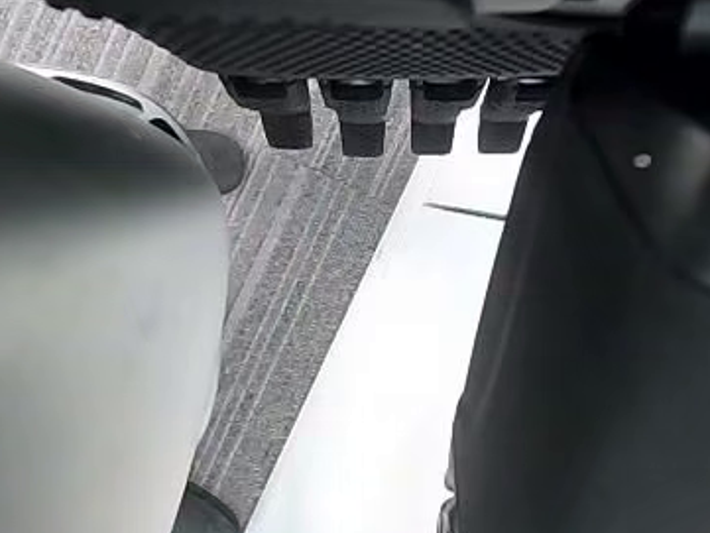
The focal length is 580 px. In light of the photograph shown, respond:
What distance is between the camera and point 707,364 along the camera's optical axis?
4.7 cm

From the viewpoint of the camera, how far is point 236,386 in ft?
2.07

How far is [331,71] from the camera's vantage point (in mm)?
86

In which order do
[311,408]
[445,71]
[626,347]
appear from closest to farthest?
[626,347] → [445,71] → [311,408]

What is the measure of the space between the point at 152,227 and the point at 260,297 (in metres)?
0.51

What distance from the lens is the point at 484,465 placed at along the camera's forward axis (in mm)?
68

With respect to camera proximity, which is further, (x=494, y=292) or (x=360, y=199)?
(x=360, y=199)

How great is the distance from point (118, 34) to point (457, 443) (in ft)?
1.99

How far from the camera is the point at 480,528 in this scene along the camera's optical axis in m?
0.07

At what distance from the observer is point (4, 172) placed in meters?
0.08

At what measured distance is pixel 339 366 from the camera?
0.57m

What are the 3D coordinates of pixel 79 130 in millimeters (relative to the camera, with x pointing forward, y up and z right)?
(97, 22, -44)

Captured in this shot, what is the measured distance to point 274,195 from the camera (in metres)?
0.61

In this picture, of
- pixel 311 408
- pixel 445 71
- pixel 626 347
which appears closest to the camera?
pixel 626 347

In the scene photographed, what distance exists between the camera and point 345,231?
61.6cm

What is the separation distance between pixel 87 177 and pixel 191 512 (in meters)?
0.62

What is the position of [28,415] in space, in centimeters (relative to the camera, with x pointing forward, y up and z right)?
(9.1, -2.1, -4.7)

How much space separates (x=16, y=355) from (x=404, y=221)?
0.49 m

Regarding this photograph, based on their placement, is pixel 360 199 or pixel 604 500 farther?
pixel 360 199

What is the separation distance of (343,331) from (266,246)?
0.12 meters

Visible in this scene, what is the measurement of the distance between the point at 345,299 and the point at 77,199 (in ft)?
1.75

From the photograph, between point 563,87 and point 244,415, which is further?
point 244,415

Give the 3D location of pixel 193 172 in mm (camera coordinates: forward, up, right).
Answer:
(147, 24, -40)
